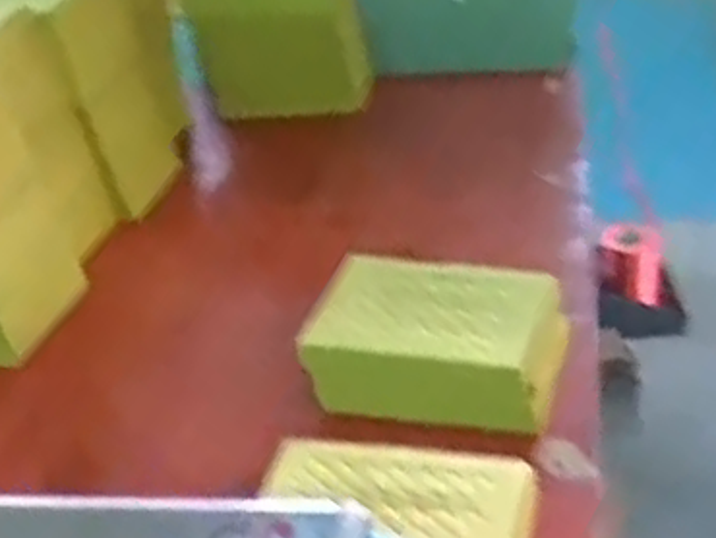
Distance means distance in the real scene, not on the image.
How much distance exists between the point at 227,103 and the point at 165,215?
0.245 metres

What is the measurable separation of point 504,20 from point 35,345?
0.770 meters

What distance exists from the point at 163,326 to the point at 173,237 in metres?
0.126

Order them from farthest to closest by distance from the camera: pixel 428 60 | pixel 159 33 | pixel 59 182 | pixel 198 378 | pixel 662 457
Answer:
pixel 662 457
pixel 428 60
pixel 159 33
pixel 59 182
pixel 198 378

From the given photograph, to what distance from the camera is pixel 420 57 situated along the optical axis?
1517 millimetres

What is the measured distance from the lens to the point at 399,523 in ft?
2.103

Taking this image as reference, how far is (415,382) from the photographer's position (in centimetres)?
74.6

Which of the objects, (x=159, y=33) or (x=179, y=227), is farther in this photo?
(x=159, y=33)

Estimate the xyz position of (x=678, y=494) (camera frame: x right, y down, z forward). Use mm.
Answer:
(551, 387, 1842)

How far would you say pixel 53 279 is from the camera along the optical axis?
35.61 inches

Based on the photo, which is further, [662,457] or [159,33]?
[662,457]

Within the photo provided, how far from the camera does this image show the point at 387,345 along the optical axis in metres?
0.743

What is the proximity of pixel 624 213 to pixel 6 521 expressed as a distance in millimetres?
1929

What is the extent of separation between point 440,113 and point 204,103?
12.02 inches

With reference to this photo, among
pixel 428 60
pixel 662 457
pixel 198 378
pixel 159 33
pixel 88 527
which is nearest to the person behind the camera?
pixel 88 527

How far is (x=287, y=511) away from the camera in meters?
0.557

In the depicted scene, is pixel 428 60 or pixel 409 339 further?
pixel 428 60

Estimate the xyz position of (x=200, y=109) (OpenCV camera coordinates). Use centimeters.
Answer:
(-18.4, -18.6, 132.6)

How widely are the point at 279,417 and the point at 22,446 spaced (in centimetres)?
18.1

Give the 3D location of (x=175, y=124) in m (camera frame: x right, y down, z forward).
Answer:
(-0.191, -0.151, 1.187)

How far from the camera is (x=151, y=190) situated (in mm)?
1094

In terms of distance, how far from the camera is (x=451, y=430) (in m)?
0.733

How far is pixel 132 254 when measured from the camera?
98.1cm
